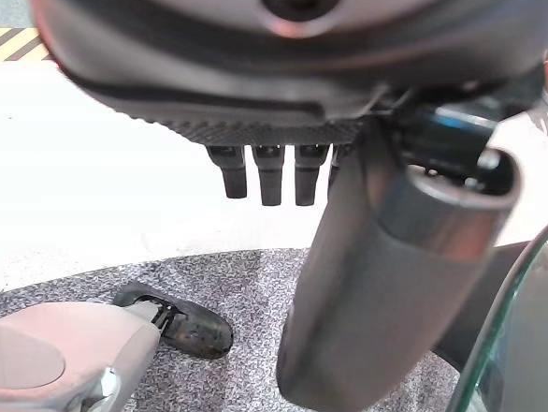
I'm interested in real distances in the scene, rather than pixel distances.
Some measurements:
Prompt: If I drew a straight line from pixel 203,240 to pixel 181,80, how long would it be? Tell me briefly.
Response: Looks like 48.6cm.

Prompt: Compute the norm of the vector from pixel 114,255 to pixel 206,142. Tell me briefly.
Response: Approximately 46.9cm.

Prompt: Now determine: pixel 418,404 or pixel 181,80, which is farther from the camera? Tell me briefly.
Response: That would be pixel 418,404.

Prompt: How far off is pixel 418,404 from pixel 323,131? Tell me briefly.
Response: Looks like 62.5cm.

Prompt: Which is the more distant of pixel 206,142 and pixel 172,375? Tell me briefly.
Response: Pixel 172,375 is the more distant one.

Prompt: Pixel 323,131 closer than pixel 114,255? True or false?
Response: true

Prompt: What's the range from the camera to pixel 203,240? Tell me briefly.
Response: Pixel 203,240 sits about 51.8cm away.

